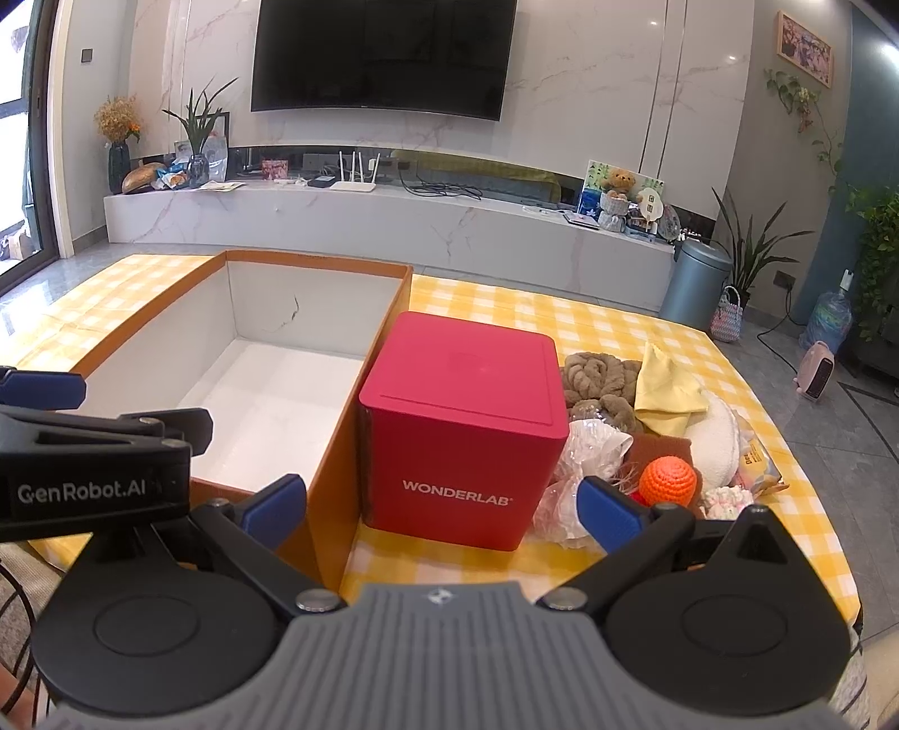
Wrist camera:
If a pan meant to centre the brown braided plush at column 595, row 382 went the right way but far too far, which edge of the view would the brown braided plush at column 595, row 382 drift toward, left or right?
left
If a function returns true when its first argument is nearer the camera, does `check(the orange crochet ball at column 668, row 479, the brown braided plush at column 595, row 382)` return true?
yes
